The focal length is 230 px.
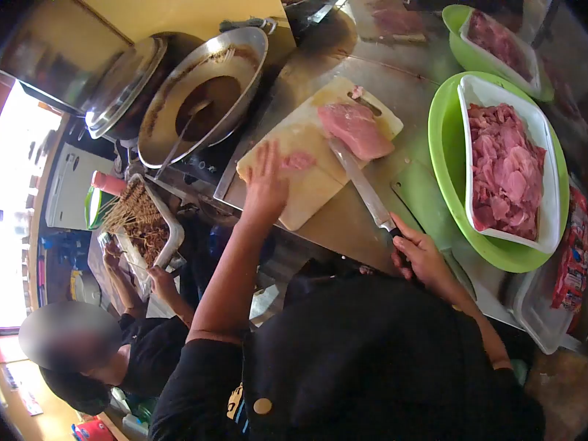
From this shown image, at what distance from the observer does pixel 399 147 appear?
1.384 feet

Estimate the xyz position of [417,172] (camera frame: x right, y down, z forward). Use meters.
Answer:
(0.258, -0.103, 0.419)

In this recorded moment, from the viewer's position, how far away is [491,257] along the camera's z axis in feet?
0.767

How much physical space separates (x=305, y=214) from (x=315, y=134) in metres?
0.166

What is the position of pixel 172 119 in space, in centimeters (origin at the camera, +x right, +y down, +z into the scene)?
(-38.4, -32.1, 58.8)

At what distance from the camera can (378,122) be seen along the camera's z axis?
16.00 inches

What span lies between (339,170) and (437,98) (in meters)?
0.230

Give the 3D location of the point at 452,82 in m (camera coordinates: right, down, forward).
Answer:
(0.279, -0.253, 0.274)

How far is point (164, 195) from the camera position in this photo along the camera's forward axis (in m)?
0.735

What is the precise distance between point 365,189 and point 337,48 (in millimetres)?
422

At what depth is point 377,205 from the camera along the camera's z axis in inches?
14.41

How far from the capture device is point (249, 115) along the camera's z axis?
0.572 m

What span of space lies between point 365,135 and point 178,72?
642mm

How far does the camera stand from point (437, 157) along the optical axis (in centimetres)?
26.8

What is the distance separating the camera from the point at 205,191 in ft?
2.235

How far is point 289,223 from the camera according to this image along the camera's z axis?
1.422 ft

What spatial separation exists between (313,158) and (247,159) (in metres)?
0.131
